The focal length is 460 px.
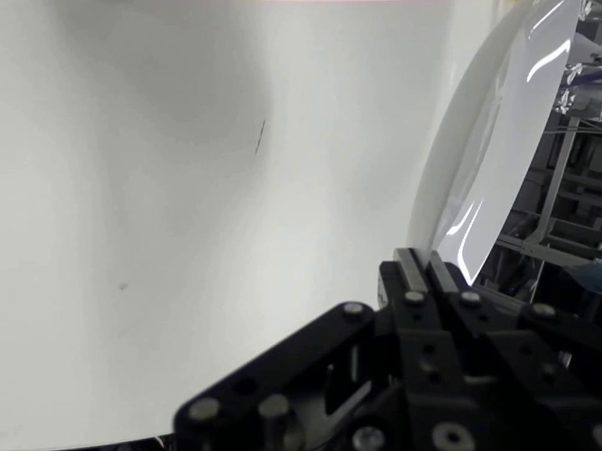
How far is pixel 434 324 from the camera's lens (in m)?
0.114

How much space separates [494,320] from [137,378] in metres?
0.216

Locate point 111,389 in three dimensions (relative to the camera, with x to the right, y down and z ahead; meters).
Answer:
(-0.101, 0.088, 0.255)

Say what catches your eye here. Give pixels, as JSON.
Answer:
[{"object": "held plate", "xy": [506, 125]}]

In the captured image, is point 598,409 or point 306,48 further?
point 306,48

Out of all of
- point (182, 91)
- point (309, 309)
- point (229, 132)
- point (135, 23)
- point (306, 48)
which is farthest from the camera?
point (309, 309)

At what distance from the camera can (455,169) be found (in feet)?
0.510

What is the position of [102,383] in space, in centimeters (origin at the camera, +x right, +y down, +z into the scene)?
(-10.3, 8.3, 25.0)

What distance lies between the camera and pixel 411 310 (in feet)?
0.400

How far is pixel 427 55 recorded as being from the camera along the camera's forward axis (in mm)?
406

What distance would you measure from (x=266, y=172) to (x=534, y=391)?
230 millimetres

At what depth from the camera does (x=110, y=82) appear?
20.6 cm

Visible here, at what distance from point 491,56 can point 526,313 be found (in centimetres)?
9.1

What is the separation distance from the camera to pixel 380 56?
1.153ft

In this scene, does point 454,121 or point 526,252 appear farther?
point 526,252

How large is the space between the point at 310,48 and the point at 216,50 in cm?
7.5

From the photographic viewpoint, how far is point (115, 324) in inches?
9.65

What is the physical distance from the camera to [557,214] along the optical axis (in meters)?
3.912
